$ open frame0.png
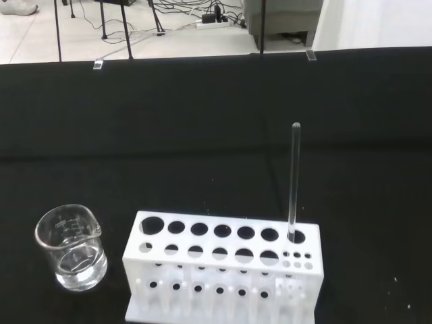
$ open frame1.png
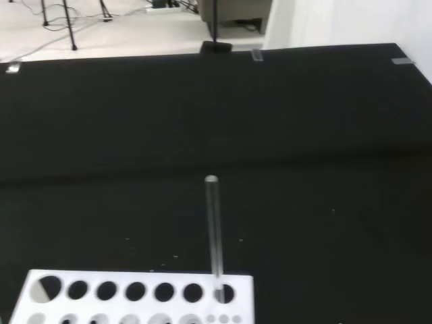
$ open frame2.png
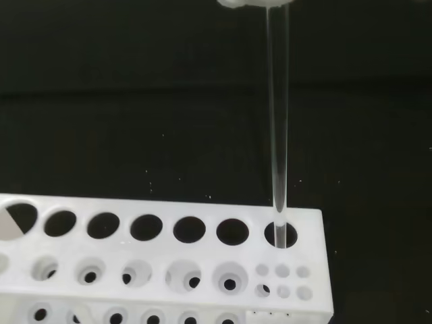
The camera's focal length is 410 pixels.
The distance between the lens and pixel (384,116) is 0.47 meters.
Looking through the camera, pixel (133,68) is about 0.52 meters away.
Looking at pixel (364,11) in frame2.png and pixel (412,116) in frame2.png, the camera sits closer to pixel (412,116) in frame2.png.
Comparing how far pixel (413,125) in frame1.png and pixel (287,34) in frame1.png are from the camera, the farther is pixel (287,34) in frame1.png.
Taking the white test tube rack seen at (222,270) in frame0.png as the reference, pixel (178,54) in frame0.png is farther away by 2.19 meters.
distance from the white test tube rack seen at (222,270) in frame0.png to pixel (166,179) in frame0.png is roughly 0.25 meters
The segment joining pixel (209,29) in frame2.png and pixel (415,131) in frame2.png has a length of 0.30 meters.
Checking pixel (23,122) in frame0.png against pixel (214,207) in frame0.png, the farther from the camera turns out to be pixel (23,122) in frame0.png.
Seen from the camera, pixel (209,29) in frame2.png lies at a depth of 0.58 meters.
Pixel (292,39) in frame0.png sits 2.85 meters from the camera.
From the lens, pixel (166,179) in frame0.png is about 0.69 meters away.
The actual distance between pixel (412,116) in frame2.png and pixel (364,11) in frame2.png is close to 0.22 meters.
